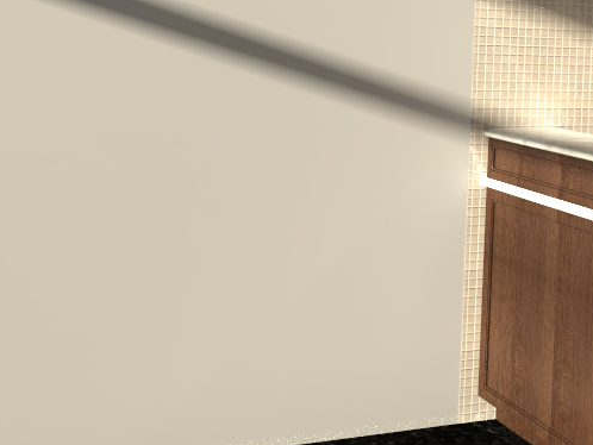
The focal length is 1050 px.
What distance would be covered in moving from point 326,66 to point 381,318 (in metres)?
0.93

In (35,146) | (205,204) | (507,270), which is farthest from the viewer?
(507,270)

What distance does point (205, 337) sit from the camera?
3.64 metres

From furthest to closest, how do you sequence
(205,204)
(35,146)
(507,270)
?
(507,270) → (205,204) → (35,146)

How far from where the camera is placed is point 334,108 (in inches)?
143

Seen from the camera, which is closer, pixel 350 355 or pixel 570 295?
pixel 570 295

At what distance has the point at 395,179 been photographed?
377 cm

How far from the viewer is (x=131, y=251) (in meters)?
3.49

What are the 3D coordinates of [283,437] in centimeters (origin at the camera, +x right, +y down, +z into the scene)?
(-4, 72, 381)

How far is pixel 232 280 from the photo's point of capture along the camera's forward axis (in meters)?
3.63

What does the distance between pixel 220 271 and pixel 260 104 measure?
573mm

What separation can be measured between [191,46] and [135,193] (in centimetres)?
50

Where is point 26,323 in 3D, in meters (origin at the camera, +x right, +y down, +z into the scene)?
(-0.83, 0.30, 3.43)

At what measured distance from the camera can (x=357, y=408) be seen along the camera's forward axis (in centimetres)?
389

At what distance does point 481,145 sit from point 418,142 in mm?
261

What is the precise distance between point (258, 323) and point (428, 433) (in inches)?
30.4

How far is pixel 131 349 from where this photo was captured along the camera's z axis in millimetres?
3560

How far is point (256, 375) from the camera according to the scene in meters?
3.73

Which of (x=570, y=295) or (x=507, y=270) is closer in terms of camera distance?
(x=570, y=295)

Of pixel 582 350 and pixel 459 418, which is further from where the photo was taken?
pixel 459 418

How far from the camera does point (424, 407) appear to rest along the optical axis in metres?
3.98

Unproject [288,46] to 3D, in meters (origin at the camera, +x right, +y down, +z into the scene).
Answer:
(-0.03, -0.59, 3.54)

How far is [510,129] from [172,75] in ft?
4.18
